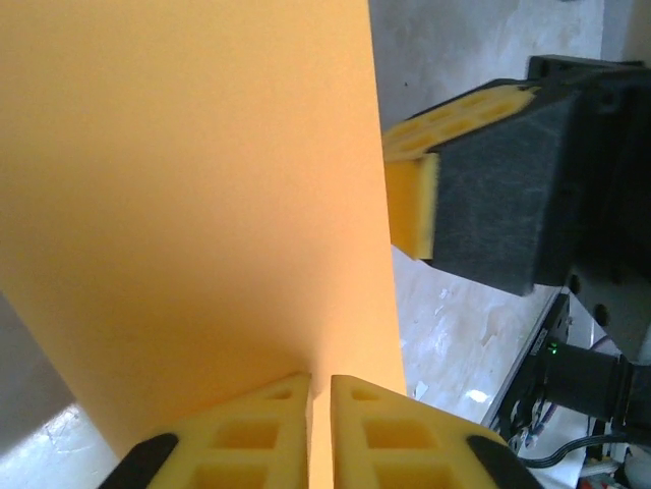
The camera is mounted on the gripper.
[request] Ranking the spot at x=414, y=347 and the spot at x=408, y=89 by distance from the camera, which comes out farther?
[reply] The spot at x=414, y=347.
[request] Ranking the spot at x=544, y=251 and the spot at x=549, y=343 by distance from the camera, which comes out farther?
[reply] The spot at x=549, y=343.
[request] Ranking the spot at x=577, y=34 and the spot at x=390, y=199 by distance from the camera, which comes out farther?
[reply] The spot at x=577, y=34.
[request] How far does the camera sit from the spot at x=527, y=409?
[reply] Approximately 387mm.
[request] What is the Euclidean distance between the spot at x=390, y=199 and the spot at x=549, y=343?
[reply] Approximately 374mm.
